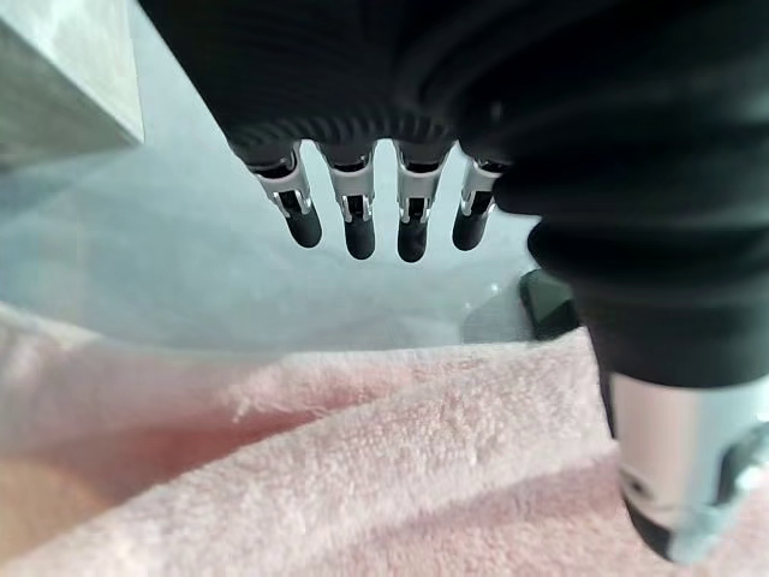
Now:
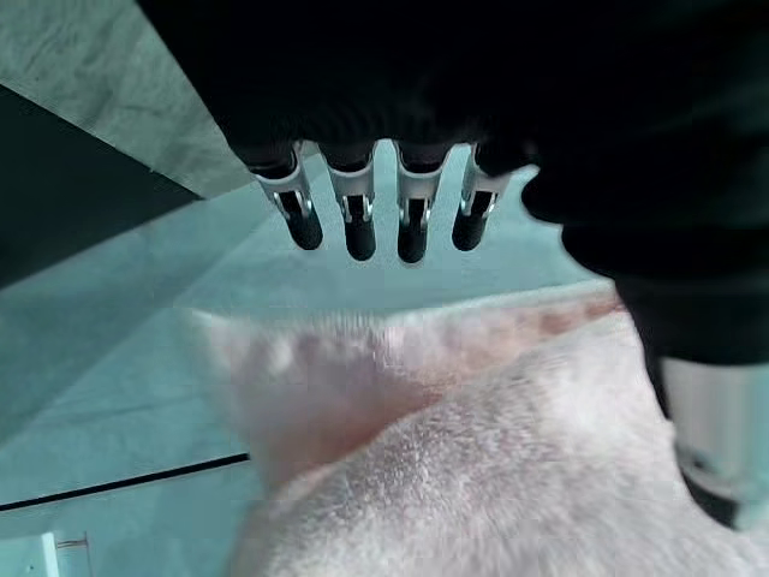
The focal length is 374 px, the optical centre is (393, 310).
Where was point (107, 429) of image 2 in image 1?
out of view
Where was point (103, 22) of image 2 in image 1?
out of view
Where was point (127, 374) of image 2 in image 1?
out of view
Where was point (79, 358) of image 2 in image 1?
out of view
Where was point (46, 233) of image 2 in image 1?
out of view
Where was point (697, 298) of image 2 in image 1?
on the gripper
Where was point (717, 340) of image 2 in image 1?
on the gripper
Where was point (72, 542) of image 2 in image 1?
out of view
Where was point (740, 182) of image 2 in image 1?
on the gripper
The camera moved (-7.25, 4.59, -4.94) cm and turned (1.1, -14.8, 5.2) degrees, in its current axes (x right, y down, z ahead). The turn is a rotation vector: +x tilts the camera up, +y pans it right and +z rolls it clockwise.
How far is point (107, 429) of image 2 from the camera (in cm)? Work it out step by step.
Match in image 1: out of view, so can't triangulate
Depth ≈ 34.5 cm
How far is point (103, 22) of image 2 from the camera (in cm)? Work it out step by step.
Match in image 1: out of view, so can't triangulate
Depth ≈ 17.1 cm
